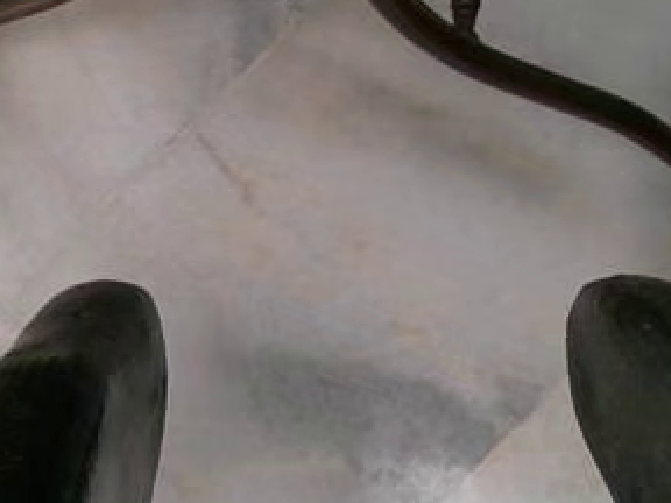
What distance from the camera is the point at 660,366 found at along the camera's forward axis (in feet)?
0.274

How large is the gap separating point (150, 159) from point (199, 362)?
0.157 m

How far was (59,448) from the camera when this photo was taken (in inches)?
2.49

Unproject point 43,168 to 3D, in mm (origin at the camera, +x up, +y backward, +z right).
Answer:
(61, -695, -221)

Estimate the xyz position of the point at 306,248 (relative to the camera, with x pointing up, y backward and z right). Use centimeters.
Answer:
(0.1, -67.7, -2.2)

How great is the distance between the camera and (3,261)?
0.678m

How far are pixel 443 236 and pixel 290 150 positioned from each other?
0.128 m

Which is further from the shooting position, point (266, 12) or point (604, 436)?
point (266, 12)

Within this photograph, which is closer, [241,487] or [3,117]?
[241,487]

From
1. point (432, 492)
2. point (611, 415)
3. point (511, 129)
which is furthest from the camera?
point (511, 129)

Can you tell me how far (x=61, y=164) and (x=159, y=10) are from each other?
0.143 metres

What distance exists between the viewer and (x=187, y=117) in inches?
27.68

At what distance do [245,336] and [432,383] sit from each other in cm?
13.2

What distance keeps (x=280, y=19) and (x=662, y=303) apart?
66.1 cm

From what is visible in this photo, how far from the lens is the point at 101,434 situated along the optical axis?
0.067 m

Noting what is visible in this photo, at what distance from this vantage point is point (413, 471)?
25.11 inches

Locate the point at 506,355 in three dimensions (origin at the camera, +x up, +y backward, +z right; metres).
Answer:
(-0.072, -0.658, 0.115)

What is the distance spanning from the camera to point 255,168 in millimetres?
693

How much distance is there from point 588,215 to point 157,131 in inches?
12.52

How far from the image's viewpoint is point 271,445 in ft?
2.105

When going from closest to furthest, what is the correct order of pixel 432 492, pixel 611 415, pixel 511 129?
pixel 611 415 → pixel 432 492 → pixel 511 129

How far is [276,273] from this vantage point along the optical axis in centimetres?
67.2
